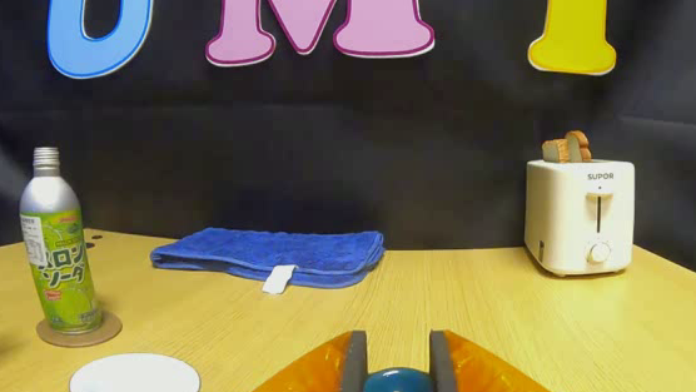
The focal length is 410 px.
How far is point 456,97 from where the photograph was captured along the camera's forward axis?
23.42 inches

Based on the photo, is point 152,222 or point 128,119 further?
point 152,222

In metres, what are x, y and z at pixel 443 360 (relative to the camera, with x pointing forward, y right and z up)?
(0.121, 0.030, -0.063)

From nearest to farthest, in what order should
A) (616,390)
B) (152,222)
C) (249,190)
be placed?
(616,390)
(249,190)
(152,222)

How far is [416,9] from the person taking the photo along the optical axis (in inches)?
21.38

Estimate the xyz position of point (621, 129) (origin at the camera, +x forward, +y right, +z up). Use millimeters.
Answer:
(557, 463, 120)

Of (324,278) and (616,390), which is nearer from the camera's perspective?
(616,390)

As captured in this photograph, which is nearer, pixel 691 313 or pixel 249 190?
pixel 691 313

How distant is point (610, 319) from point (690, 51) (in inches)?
21.35

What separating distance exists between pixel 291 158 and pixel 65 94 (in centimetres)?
52.6

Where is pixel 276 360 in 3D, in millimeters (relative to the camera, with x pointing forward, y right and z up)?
(328, -67, -167)

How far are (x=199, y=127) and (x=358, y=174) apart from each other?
29.6 cm

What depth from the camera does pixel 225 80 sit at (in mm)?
625

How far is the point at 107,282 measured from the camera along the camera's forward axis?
0.508m

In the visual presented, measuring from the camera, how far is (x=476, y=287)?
1.628 ft

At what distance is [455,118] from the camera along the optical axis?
0.610 meters

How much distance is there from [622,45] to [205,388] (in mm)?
760

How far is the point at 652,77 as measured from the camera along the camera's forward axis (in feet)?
1.652

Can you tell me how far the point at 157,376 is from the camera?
207 millimetres

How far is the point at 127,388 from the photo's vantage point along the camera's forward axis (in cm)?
18.9

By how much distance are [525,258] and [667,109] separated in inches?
15.30

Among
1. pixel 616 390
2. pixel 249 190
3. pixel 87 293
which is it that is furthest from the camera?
pixel 249 190

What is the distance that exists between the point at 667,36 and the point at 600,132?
23.8 cm
